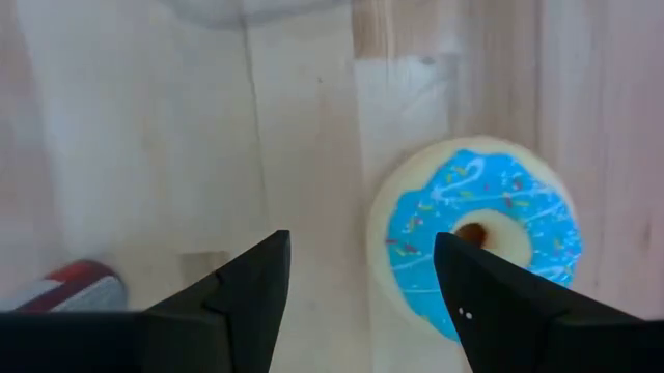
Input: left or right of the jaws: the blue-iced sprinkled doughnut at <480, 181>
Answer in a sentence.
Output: Relative to the end effector, the blue-iced sprinkled doughnut at <480, 181> falls on the right.
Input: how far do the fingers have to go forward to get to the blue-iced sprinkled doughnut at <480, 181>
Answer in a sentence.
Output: In the gripper's forward direction, the gap from the tips to the blue-iced sprinkled doughnut at <480, 181> measures 0.016 metres.
